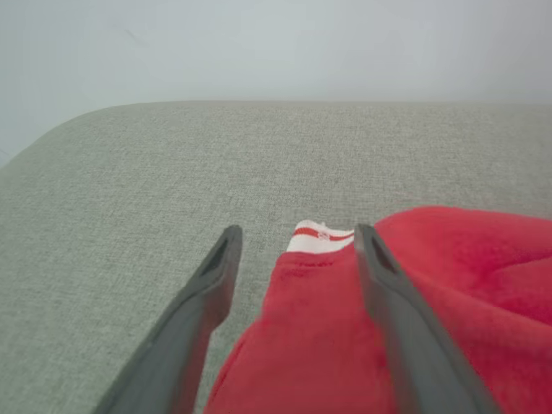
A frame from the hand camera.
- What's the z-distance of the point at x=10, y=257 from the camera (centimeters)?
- 16.7 cm.
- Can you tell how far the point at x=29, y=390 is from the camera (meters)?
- 0.114 m.
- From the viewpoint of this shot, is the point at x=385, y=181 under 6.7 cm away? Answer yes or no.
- No.
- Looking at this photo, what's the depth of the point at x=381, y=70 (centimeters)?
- 36.0 cm.
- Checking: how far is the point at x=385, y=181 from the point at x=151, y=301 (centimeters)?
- 13.0 cm.
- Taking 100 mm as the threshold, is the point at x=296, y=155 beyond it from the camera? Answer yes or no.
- Yes.
